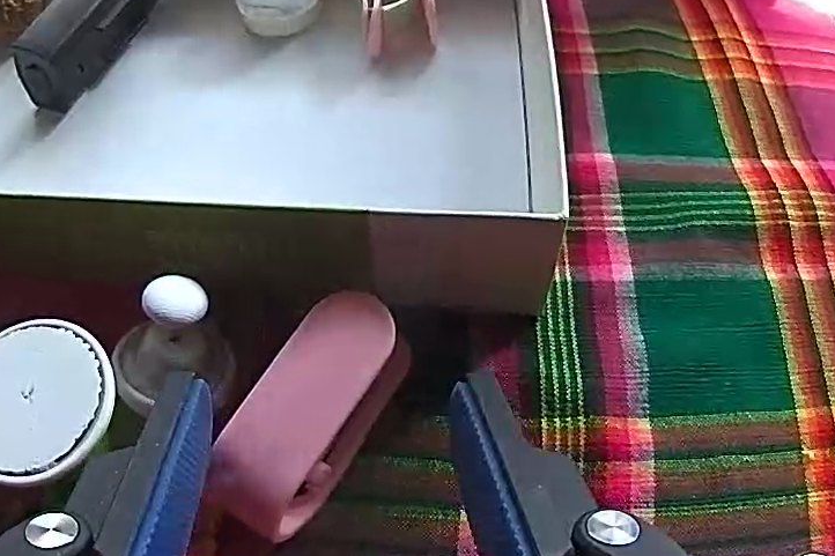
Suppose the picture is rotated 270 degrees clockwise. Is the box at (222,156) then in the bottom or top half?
Bottom.
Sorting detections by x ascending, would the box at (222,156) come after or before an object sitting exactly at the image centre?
Before.
